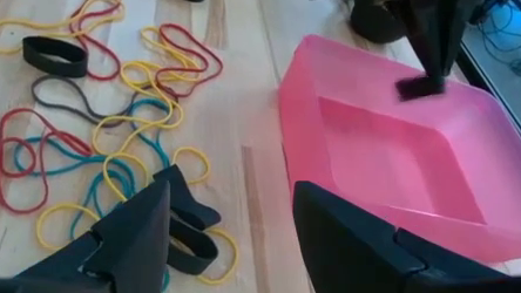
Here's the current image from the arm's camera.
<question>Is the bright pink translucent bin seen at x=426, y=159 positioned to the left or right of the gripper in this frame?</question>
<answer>right</answer>
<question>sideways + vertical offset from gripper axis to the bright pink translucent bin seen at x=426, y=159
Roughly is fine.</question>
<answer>right 0.24 metres, then down 0.12 metres</answer>
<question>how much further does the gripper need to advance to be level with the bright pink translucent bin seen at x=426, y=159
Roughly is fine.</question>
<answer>0.30 metres</answer>
